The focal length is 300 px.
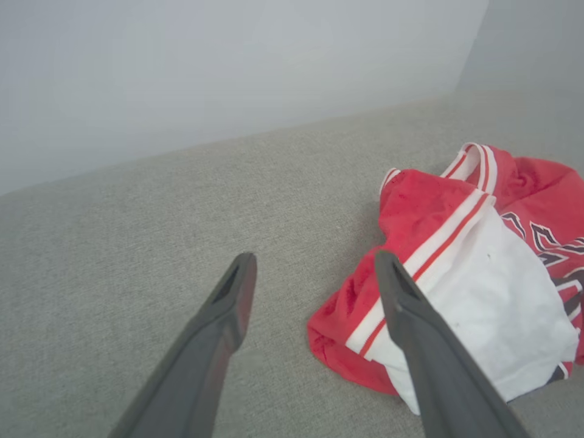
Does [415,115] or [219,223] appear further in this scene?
[415,115]

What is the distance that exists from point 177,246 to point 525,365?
0.276 metres

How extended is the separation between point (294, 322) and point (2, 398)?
0.697 feet

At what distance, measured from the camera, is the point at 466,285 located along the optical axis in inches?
6.95

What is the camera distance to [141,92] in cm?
44.6

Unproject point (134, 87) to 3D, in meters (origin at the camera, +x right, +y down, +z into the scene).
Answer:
(-0.226, -0.189, 0.438)

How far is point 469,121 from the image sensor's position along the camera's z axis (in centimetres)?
40.0

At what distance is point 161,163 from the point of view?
36.3 cm

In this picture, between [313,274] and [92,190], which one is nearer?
[313,274]

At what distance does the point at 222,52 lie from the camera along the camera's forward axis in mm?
447

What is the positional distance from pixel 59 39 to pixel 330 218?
1.299 ft

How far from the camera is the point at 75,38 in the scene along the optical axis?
0.373 meters

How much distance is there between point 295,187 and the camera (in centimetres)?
32.2

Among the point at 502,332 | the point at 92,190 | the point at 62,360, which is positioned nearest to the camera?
the point at 502,332

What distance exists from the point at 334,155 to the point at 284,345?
0.224 m

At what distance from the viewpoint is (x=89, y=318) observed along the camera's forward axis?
0.808ft

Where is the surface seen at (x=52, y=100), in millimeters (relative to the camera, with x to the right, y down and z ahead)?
(-321, -158, 410)
